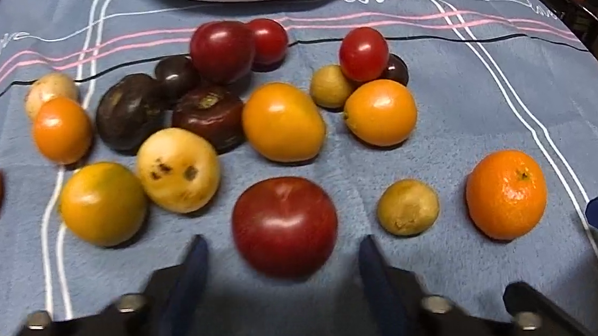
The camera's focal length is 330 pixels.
If the photo were mistakenly rotated 180 degrees and then flipped left-to-right, which side of centre would the large mandarin near (507,195) be on, left or right?
(A) right (B) left

A

To drag a cursor across this photo from the small brown fruit near (407,206) to the red apple, which way would you move the mouse, left or right?
(A) left (B) right

A

Which side of the large mandarin near (507,195) needs a block so the small brown fruit near (407,206) can't slide sideways into it, left or right, from the camera's view?
(A) right (B) left

B

